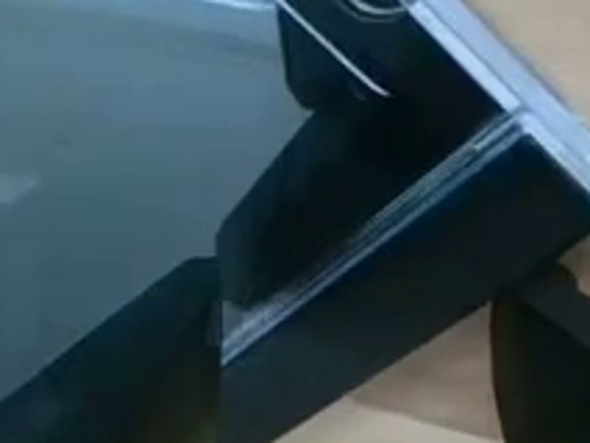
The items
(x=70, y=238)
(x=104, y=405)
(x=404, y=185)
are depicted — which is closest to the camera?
(x=104, y=405)

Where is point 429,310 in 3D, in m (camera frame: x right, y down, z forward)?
(0.014, 0.009, 0.099)

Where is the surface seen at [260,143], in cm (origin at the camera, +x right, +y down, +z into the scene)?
(-0.4, -0.9, 9.9)

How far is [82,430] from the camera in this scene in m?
0.07

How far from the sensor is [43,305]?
4.76 inches

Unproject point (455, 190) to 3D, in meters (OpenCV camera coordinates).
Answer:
(0.016, -0.003, 0.092)

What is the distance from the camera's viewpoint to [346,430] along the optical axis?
11.1 cm

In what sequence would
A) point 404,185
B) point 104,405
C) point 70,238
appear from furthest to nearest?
point 70,238 → point 404,185 → point 104,405

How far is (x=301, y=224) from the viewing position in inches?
3.98

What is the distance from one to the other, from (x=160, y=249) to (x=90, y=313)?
0.052 ft

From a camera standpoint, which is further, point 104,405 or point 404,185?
point 404,185

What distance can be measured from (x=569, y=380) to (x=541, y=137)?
0.02m

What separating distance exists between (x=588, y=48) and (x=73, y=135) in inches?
2.35

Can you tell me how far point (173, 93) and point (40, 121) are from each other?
0.02 metres

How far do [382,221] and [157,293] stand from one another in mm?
25

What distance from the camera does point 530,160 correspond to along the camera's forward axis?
0.287 ft

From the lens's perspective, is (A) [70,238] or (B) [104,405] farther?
(A) [70,238]

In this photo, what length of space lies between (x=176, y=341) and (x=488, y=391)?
3.9cm

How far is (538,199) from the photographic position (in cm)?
8.9

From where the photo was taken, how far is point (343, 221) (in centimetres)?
9.9

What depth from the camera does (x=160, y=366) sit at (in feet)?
0.25

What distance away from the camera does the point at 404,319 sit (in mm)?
100
